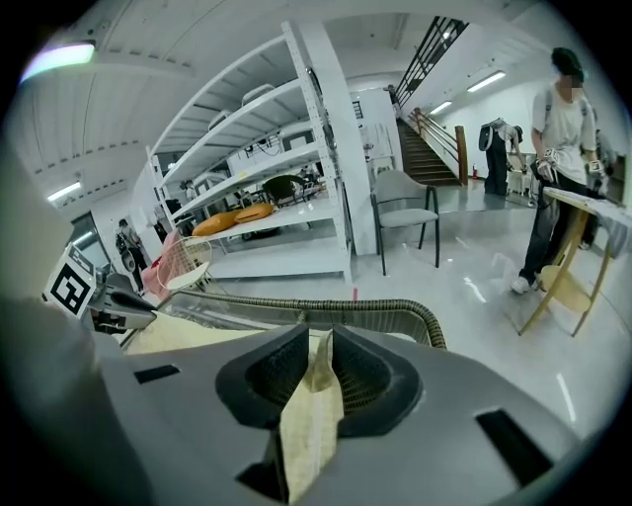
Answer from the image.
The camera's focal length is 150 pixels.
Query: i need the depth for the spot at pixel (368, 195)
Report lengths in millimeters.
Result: 1216 millimeters from the camera.
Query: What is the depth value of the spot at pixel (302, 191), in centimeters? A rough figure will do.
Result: 171 centimeters, roughly.
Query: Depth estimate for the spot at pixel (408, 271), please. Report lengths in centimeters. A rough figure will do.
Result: It's about 109 centimeters away.
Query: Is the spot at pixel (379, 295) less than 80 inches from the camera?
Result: Yes.
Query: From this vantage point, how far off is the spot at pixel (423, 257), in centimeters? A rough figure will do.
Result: 116 centimeters.
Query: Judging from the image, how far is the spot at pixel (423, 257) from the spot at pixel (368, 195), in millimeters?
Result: I'd say 734 millimeters.
